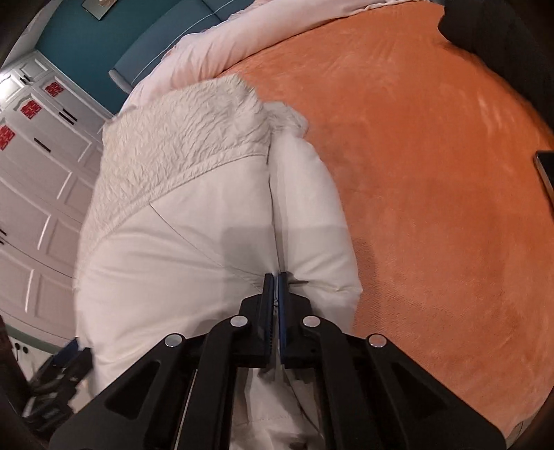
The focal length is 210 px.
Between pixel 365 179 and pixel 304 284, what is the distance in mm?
97

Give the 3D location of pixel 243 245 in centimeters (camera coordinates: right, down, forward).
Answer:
(-2.1, 1.2, 13.0)

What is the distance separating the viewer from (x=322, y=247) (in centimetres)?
11.4

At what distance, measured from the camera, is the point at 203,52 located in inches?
21.61

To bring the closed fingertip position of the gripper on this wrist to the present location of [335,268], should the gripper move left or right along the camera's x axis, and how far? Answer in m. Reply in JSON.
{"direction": "right", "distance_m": 0.030}

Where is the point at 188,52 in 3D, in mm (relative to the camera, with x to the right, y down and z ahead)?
(-338, -660, 557)

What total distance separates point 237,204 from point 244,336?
0.088m

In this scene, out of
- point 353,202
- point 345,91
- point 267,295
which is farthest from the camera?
point 345,91

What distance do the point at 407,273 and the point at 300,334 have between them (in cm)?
8.0

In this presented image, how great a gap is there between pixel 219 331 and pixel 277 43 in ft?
2.597

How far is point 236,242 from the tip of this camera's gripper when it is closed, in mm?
37

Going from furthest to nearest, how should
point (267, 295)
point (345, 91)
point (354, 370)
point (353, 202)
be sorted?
1. point (345, 91)
2. point (353, 202)
3. point (267, 295)
4. point (354, 370)

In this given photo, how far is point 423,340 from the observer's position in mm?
86

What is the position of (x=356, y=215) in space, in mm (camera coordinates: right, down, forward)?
(57, -7, 145)

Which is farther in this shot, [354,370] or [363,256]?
[363,256]

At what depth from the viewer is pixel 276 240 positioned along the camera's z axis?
0.128 meters

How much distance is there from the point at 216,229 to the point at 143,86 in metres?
0.988

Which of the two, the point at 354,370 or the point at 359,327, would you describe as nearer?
the point at 354,370

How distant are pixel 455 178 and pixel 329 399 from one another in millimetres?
159

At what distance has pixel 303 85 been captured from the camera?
0.278 metres

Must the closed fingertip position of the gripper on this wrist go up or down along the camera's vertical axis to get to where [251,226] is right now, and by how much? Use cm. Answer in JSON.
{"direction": "up", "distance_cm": 3.5}

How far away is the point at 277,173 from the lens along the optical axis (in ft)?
0.455

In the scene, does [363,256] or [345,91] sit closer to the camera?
[363,256]

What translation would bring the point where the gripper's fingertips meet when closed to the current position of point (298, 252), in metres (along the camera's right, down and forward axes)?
(0.011, -0.021, -0.011)

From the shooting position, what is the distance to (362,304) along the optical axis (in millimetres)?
117

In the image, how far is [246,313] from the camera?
0.278 feet

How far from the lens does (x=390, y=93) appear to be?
18.3 centimetres
